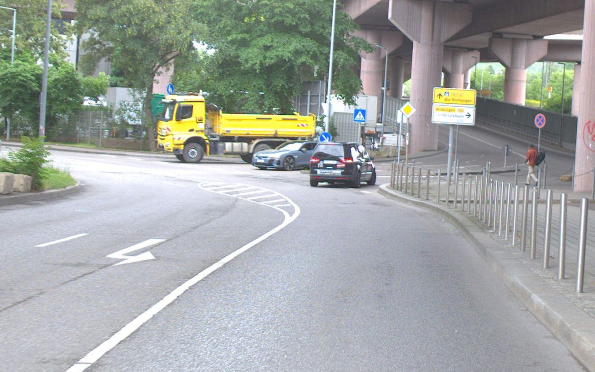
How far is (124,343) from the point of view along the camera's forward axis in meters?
10.8

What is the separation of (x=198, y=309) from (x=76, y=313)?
1184 millimetres

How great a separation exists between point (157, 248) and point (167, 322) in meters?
8.59

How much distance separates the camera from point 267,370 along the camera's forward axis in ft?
31.8

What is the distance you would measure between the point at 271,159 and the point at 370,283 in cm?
5209

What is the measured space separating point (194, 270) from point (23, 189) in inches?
674

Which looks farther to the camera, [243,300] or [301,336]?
[243,300]

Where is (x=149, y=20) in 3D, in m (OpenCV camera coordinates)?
(-8.18, -9.11, 79.78)

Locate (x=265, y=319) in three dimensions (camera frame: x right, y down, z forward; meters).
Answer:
(-0.27, 1.14, 12.42)

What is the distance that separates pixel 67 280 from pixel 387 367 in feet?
20.9

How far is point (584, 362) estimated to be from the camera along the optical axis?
34.1 feet

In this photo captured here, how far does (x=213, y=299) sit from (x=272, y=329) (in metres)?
2.15

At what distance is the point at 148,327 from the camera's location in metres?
11.7

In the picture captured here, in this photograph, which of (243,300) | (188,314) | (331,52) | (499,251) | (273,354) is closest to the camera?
(273,354)

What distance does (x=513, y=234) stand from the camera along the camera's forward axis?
956 inches

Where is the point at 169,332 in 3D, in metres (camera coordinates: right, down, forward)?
(-1.01, 1.15, 11.43)

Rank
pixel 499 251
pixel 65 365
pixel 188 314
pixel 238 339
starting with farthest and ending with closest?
pixel 499 251, pixel 188 314, pixel 238 339, pixel 65 365

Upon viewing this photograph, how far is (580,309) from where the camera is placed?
12420mm

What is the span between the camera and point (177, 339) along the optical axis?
11.1 m

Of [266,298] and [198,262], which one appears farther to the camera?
[198,262]

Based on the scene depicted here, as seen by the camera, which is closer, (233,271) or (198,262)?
(233,271)

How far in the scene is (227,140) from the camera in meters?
73.6

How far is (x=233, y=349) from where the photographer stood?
35.0 feet
